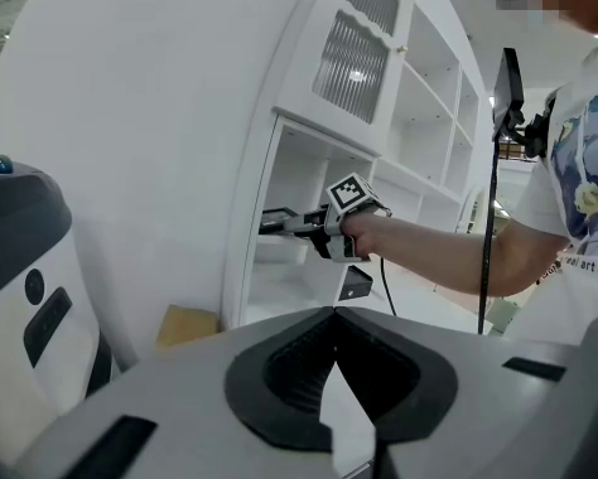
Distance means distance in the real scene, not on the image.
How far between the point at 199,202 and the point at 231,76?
0.38 m

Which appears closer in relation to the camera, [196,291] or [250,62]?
[250,62]

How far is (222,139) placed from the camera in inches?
19.62

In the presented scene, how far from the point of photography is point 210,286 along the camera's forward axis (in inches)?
24.84

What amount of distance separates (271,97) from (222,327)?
2.072ft

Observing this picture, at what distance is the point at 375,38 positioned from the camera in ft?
0.97

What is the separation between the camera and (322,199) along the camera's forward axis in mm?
656

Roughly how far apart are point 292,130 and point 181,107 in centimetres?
35.9

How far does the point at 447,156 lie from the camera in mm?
569

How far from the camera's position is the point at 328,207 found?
336 mm

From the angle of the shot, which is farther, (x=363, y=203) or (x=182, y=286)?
(x=182, y=286)

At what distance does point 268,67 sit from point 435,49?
72.1 centimetres

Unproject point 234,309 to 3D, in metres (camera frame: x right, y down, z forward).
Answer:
(-0.156, 0.167, 0.450)

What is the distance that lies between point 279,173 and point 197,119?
11.53 inches

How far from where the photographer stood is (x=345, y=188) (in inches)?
12.64

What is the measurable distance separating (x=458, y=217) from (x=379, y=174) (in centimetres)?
54.8

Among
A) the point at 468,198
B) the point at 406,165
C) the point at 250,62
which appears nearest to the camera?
the point at 250,62

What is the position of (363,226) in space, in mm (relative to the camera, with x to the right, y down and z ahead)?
(108, -21, 306)

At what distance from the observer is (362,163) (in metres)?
0.47

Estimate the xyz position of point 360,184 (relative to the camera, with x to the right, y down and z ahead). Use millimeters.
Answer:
(105, -95, 308)

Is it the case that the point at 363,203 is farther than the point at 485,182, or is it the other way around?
the point at 485,182

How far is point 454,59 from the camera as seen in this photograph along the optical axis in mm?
429

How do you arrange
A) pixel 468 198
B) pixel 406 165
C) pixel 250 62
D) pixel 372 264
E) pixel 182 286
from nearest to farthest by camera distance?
1. pixel 250 62
2. pixel 182 286
3. pixel 406 165
4. pixel 372 264
5. pixel 468 198
